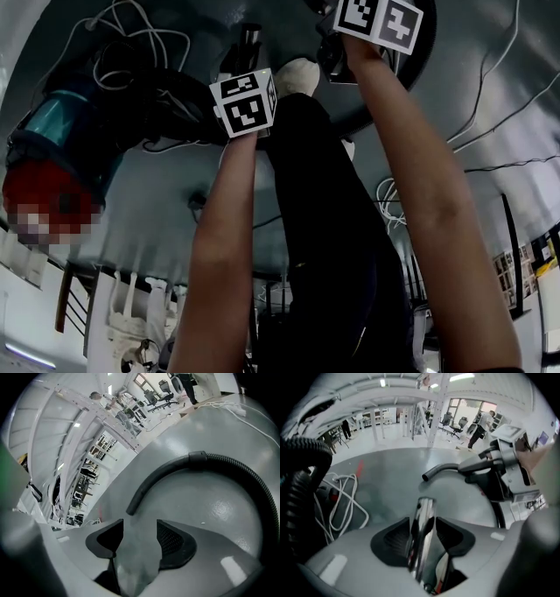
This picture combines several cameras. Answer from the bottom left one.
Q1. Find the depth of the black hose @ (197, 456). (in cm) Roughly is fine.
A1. Maybe 14 cm.

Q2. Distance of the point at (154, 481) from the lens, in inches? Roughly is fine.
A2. The point at (154, 481) sits about 8 in away.

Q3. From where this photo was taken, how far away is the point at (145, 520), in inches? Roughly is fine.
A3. The camera is 8 in from the point at (145, 520).

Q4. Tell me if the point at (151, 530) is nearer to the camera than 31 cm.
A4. Yes.

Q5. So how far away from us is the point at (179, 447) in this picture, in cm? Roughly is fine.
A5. About 22 cm from the camera.

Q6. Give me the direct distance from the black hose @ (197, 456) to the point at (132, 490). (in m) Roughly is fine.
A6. Straight line: 0.26 m.

